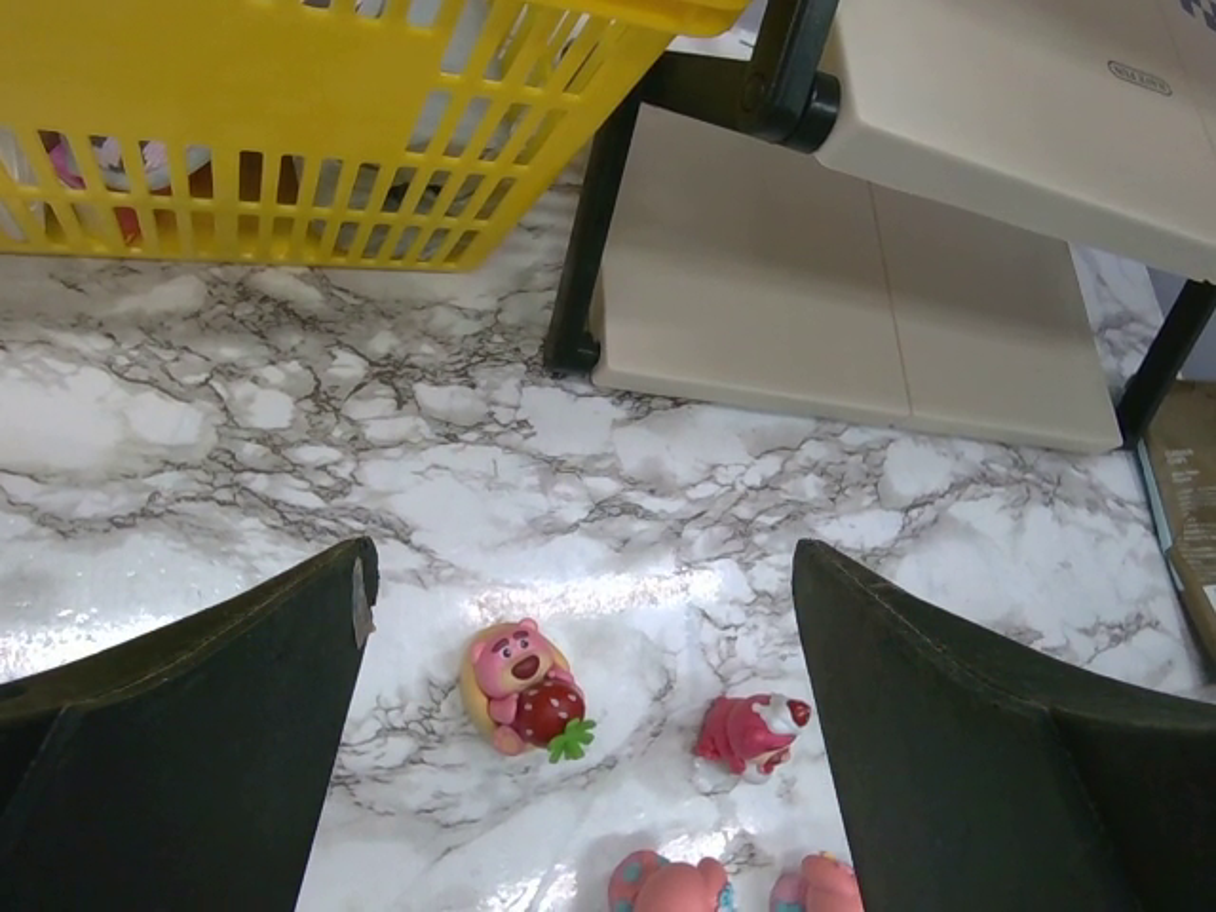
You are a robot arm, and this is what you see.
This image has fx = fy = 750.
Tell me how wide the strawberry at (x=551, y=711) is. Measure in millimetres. Looks like 37 millimetres.
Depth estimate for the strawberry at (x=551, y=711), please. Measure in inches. It's 12.9 inches away.
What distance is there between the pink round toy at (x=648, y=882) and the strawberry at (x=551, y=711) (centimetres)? Approximately 9.5 centimetres.
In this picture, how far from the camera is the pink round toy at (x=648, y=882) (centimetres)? Somewhere near 34.0 centimetres.
